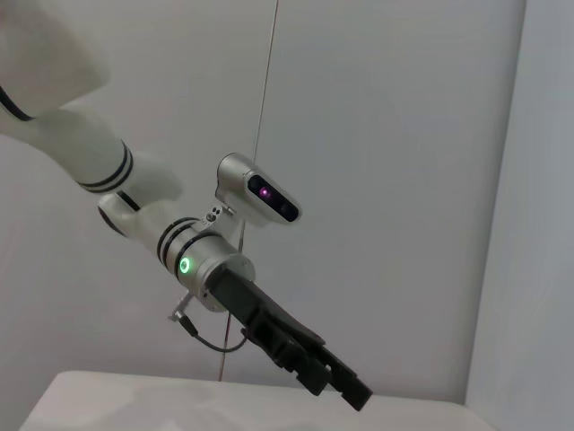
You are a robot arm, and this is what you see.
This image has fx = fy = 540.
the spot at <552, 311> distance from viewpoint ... 70cm.
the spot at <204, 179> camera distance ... 79cm.
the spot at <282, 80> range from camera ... 79cm.
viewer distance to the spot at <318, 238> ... 81cm.
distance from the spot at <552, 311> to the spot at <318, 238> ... 33cm.
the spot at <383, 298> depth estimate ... 83cm.
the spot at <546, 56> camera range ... 77cm.
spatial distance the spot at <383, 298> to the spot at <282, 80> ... 36cm.
